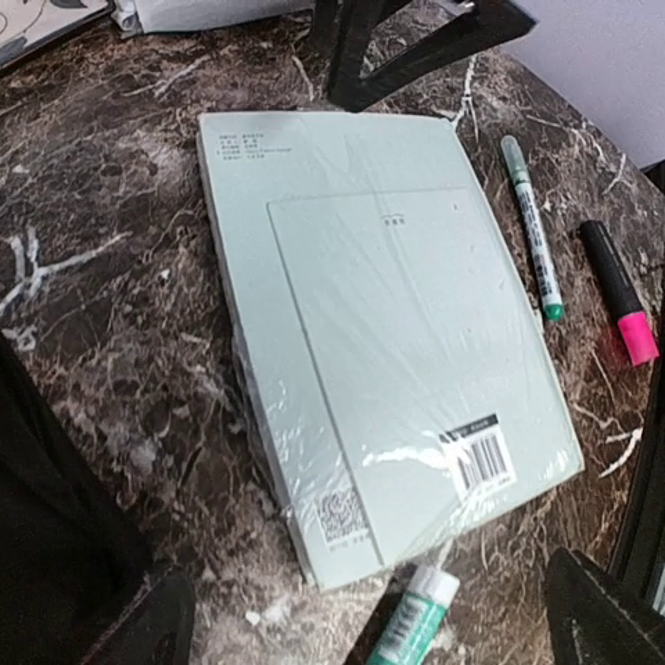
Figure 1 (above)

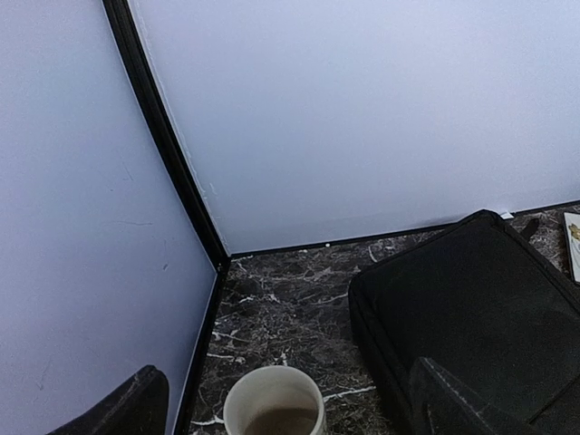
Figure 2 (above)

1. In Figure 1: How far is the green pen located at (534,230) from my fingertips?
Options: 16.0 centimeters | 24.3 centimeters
24.3 centimeters
